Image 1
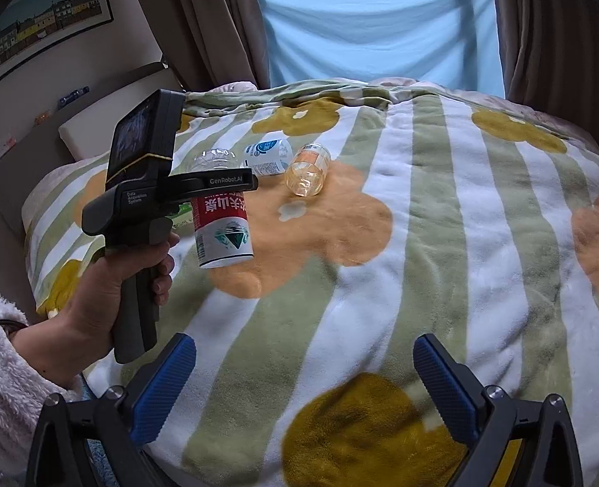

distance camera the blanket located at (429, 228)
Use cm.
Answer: 28.4
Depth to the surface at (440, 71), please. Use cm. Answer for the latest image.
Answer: 81.4
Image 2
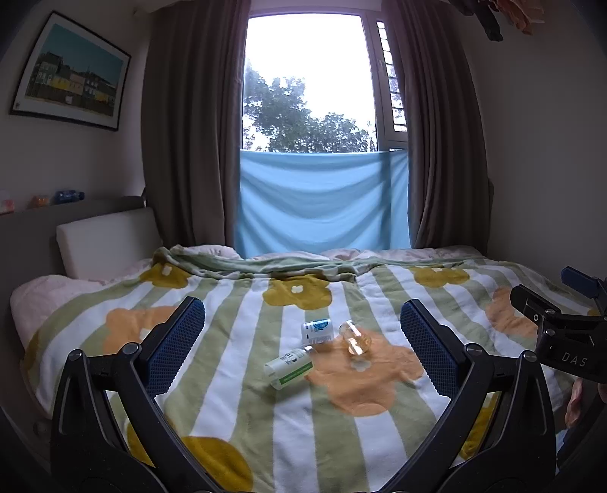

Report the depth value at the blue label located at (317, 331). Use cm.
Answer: 53.3
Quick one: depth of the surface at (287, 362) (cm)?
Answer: 40.6
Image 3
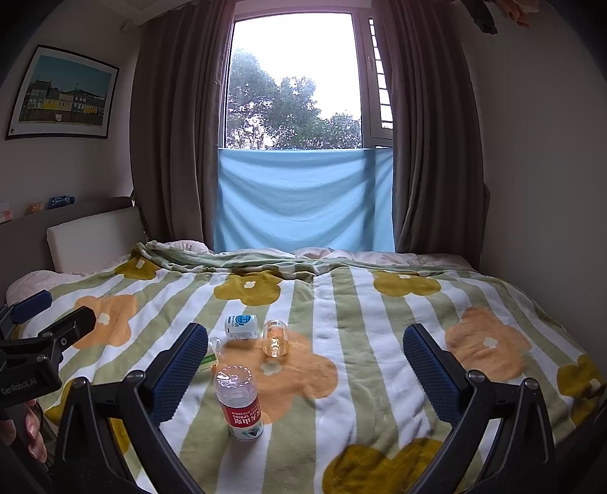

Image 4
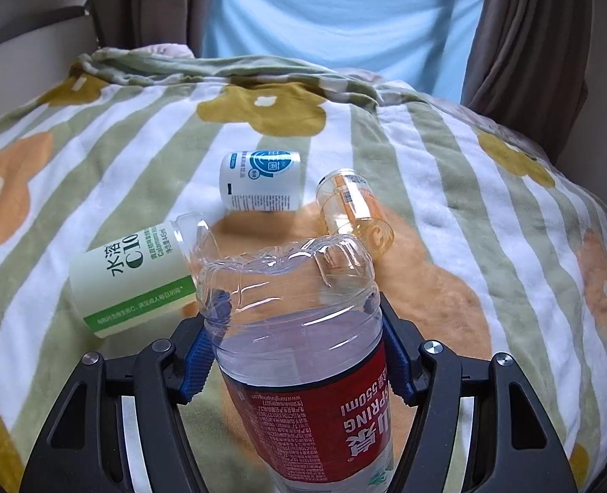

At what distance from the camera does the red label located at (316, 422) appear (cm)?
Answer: 7.1
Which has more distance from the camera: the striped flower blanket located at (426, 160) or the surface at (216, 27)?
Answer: surface at (216, 27)
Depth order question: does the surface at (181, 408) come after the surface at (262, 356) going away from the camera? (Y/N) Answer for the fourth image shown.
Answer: Y
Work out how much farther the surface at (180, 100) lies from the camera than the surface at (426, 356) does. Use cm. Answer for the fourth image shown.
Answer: 34.3
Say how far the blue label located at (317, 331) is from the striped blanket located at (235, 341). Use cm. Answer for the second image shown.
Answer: 21.9
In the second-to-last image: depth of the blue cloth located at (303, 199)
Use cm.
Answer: 132.9
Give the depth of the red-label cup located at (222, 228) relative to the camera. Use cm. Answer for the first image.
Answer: 23.9
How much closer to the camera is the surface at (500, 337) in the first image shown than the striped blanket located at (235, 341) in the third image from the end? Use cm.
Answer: 38.8
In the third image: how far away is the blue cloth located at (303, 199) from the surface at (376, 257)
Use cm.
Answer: 53.5
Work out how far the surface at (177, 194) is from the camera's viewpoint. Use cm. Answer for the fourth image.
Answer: 27.2
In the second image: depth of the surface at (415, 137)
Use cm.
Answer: 116.7
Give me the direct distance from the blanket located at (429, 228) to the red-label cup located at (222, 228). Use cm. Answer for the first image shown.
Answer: 23.3
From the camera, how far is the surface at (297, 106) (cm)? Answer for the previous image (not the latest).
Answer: 120.0
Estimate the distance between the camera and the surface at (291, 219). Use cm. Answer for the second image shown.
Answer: 139.8
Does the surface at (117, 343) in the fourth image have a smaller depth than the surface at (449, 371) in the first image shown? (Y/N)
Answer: N
